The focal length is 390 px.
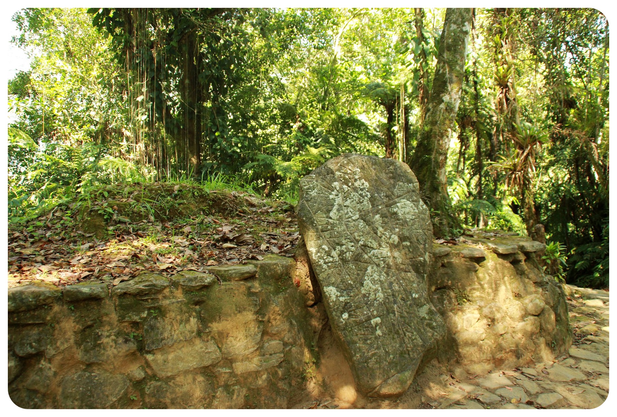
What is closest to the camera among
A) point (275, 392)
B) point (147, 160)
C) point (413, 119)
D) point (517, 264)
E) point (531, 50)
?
point (275, 392)

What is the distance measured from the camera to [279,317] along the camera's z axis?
298 cm

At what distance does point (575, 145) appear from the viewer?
7723 millimetres

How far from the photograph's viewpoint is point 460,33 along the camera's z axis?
14.9 ft

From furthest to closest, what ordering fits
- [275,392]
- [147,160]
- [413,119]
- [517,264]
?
[413,119]
[147,160]
[517,264]
[275,392]

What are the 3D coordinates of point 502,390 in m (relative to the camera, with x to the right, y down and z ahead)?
(1.55, 1.45, 3.12)

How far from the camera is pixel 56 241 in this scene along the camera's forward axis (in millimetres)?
3406

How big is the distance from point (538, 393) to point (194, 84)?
21.7 ft

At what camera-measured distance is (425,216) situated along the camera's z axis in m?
3.37

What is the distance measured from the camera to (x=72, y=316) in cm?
241

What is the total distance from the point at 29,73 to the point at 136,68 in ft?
13.9

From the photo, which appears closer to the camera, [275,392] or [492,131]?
[275,392]

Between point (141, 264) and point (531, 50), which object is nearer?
point (141, 264)

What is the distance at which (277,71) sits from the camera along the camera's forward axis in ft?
29.0

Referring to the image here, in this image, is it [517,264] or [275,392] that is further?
[517,264]

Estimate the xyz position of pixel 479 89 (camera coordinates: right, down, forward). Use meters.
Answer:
(3.72, -2.57, 8.48)

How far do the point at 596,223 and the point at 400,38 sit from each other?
579 centimetres

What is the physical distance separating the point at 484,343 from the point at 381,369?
1.25 m

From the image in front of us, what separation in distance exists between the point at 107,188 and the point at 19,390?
246 cm

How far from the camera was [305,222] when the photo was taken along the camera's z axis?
305 centimetres

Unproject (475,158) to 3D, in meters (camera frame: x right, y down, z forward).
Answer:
(3.94, -1.19, 9.22)

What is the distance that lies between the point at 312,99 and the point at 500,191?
4710mm

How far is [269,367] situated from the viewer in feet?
9.32
